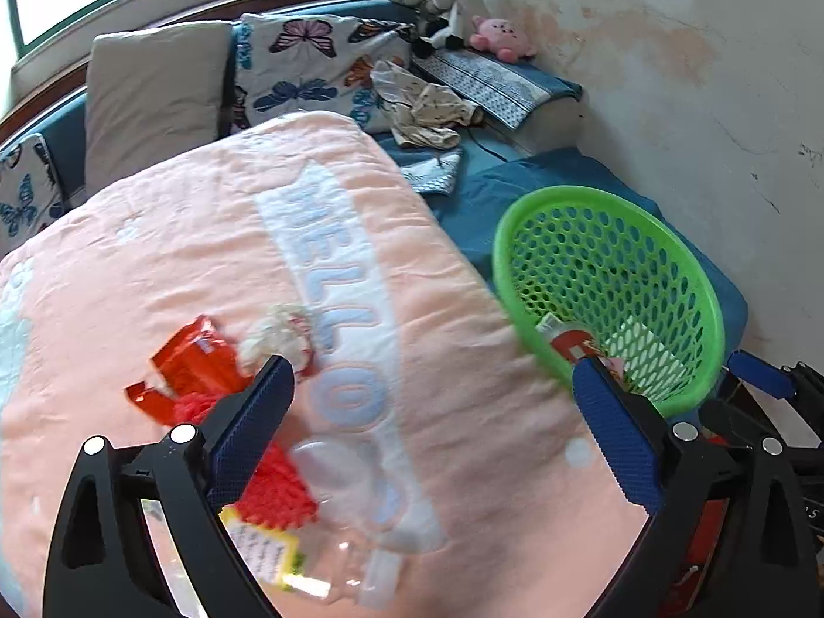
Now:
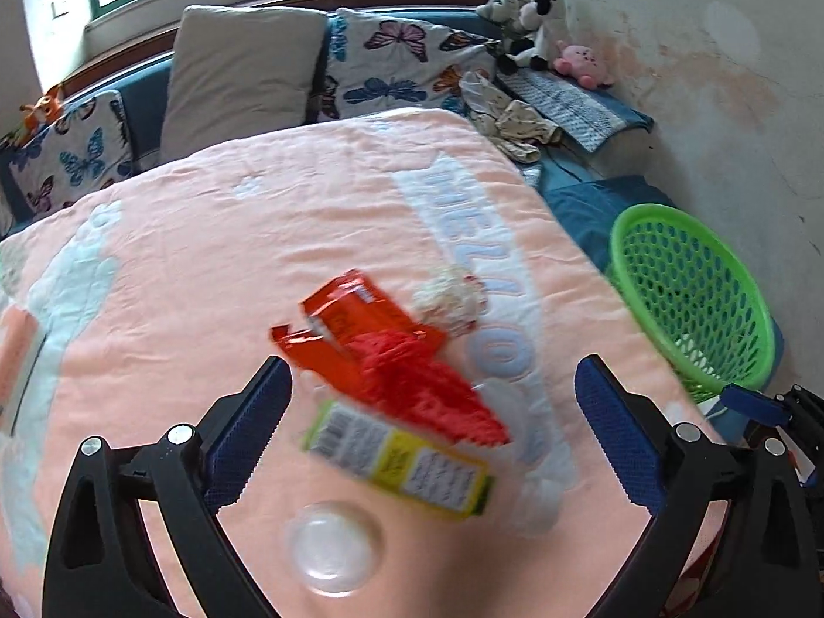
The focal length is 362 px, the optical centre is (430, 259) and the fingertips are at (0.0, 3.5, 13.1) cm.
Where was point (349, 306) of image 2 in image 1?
[190, 359]
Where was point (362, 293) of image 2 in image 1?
[202, 343]
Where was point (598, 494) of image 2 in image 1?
[472, 556]
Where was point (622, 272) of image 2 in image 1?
[503, 282]
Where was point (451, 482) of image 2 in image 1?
[262, 555]
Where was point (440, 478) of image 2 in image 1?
[251, 550]
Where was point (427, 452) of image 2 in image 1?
[236, 523]
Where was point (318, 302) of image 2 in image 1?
[165, 356]
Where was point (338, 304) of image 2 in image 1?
[179, 358]
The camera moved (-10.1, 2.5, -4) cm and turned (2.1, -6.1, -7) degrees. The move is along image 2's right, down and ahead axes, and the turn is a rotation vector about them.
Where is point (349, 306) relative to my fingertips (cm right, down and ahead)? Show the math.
Match in image 1: (190, 359)
Lens distortion: too large to triangulate
Depth by eye ≈ 27.5 cm
Right of the camera ≈ -6.3 cm
Down from the camera ≈ 3.7 cm
Offset = (right, down, depth) - fingertips = (-6.3, 3.7, 27.5) - (0.0, 3.5, 13.1) = (-6.3, 0.2, 14.4) cm
Would the fingertips close on that exact spot? no
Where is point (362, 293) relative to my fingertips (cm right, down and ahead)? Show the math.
Match in image 1: (202, 343)
Lens distortion: too large to triangulate
Depth by eye ≈ 28.6 cm
Right of the camera = (x - centre x) × depth / focal length = (362 - 430) × 28.6 / 362 = -5.4 cm
Down from the camera = (y - centre y) × depth / focal length = (293 - 259) × 28.6 / 362 = 2.7 cm
Offset = (right, down, depth) - fingertips = (-5.4, 2.7, 28.6) - (0.0, 3.5, 13.1) = (-5.4, -0.8, 15.5) cm
Would the fingertips close on that exact spot? no
